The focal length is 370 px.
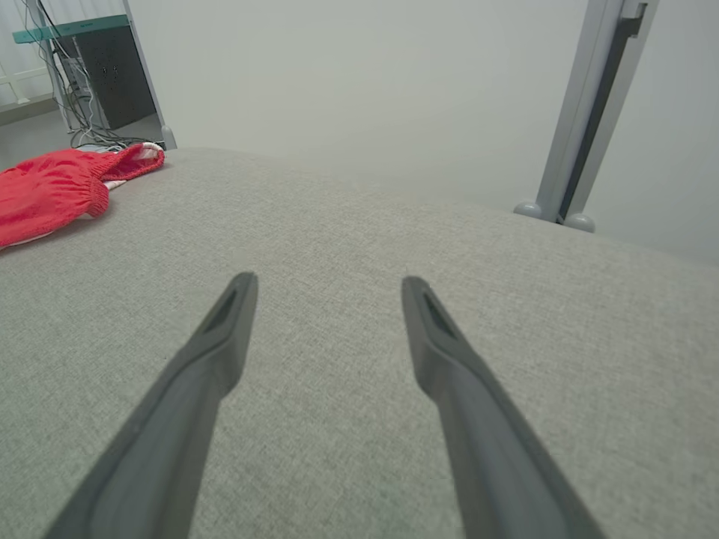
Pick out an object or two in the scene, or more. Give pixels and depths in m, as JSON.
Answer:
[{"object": "garment", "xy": [43, 198], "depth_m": 0.288}]

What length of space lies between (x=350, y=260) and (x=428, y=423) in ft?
0.417

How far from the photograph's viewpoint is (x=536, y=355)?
0.188m

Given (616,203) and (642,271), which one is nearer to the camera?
(642,271)

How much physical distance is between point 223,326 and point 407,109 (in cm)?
60.2

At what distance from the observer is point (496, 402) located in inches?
2.76

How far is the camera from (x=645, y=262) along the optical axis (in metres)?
0.268

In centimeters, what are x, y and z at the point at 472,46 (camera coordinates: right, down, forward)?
(15.6, -30.8, 50.8)

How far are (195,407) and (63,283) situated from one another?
25.3 centimetres

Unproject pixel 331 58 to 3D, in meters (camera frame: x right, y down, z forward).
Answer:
(-0.049, -0.371, 0.633)

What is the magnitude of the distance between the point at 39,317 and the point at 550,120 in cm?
59.7

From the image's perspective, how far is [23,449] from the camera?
0.499 ft

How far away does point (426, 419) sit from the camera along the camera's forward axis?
160mm

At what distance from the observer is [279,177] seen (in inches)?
15.91

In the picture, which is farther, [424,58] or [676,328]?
[424,58]

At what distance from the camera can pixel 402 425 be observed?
6.23 inches

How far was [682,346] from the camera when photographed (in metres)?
0.195

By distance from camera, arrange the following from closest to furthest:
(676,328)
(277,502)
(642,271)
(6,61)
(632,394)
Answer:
1. (277,502)
2. (632,394)
3. (676,328)
4. (642,271)
5. (6,61)
